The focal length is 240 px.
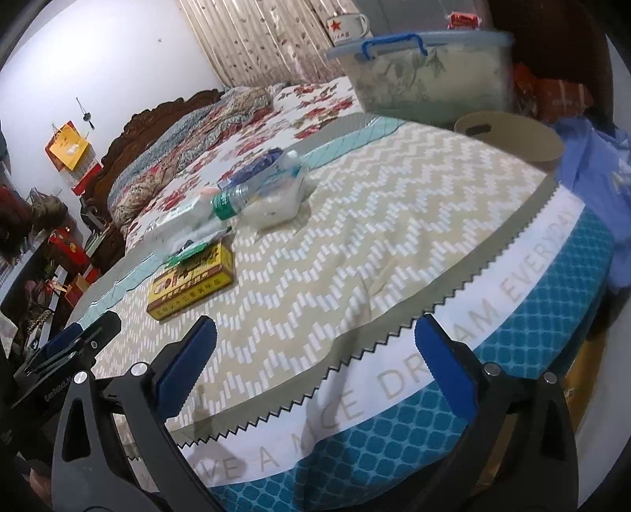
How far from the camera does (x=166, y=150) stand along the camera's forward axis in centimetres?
153.7

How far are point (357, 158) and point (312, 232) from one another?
16.7 cm

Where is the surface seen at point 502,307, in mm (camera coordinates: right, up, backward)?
(132, -38, -131)

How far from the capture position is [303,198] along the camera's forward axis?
0.312 metres

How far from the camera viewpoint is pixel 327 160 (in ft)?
1.254

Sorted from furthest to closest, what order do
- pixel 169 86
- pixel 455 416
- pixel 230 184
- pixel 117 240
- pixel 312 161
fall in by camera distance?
pixel 169 86, pixel 117 240, pixel 312 161, pixel 230 184, pixel 455 416

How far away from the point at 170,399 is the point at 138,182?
1.743 metres

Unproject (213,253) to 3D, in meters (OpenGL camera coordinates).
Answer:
(-0.114, -0.001, -0.257)

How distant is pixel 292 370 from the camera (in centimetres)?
16.1

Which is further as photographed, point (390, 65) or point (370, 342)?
point (390, 65)

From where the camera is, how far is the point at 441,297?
0.513 feet

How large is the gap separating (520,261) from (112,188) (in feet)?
7.890

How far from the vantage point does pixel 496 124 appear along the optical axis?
1.112 ft

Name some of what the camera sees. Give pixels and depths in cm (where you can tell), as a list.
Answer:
- tan bin (509, 136)
- green label (225, 205): 30.9 cm

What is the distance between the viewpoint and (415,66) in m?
0.373

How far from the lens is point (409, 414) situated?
0.113m

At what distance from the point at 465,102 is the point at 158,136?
2.354 meters
